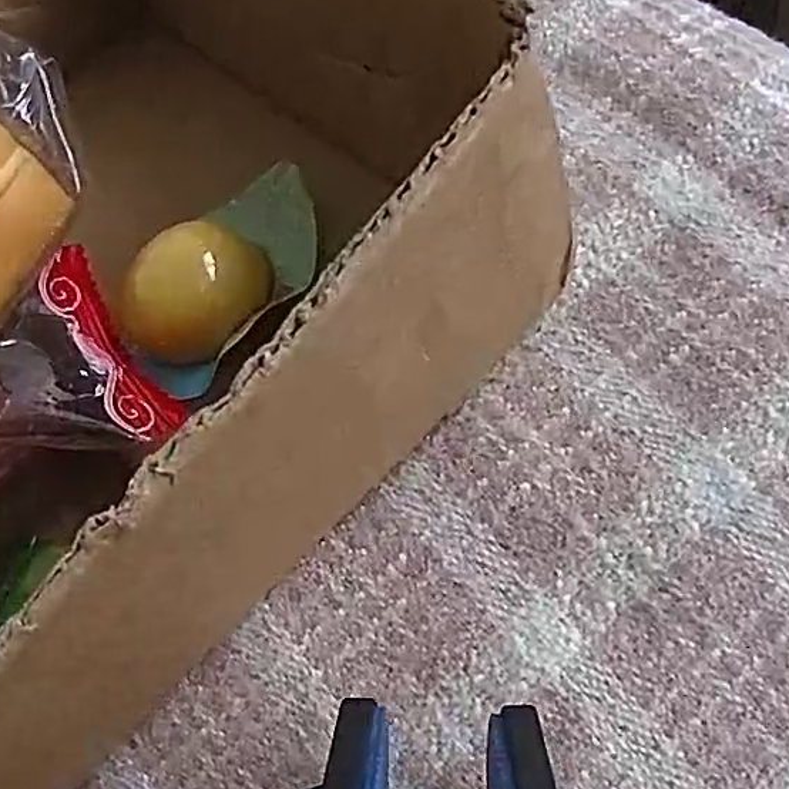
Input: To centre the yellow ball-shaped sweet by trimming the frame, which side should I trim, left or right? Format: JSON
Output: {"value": "right"}
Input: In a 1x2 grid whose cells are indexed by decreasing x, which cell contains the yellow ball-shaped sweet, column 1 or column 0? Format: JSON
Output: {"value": "column 1"}
